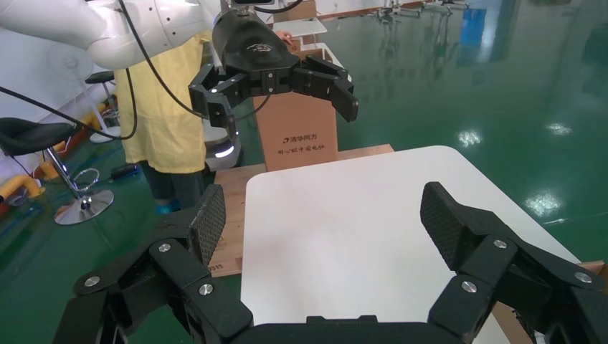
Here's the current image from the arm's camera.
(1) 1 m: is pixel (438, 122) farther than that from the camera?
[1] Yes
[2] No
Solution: 1
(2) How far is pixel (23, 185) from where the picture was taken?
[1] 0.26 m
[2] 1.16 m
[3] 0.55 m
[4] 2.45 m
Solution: 4
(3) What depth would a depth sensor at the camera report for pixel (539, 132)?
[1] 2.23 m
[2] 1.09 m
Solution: 1
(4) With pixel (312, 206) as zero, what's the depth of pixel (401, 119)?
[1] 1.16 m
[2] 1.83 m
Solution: 2
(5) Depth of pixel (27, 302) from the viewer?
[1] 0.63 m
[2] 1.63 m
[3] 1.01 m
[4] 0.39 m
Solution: 2
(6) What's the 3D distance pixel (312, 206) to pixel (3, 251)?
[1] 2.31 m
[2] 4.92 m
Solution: 1
